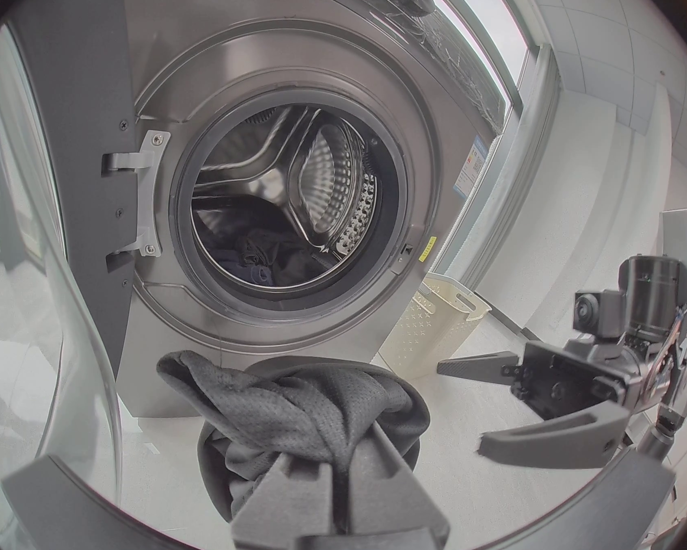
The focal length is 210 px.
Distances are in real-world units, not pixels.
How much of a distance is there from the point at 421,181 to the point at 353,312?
0.259m

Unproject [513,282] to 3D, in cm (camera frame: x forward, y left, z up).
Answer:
(183.3, -175.6, -5.9)

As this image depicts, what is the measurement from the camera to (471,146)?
1.007ft

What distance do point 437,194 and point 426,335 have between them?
1.541 feet

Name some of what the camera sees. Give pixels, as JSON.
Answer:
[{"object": "garment", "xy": [294, 407]}]

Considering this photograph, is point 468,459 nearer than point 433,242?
No

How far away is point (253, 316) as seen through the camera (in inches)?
11.48

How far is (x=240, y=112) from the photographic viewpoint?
15.8cm

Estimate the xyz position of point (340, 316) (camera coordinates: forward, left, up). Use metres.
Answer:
(0.385, 0.006, -0.076)

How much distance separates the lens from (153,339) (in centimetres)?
21.9

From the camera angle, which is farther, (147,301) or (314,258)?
(314,258)

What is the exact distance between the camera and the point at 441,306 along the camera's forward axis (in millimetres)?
605

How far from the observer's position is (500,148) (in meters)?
1.460

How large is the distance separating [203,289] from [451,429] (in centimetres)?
83.2

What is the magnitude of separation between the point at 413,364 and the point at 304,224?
591 mm

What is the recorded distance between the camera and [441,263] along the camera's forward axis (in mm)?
1958

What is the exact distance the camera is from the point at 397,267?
39.2cm

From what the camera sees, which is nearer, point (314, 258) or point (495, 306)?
point (314, 258)
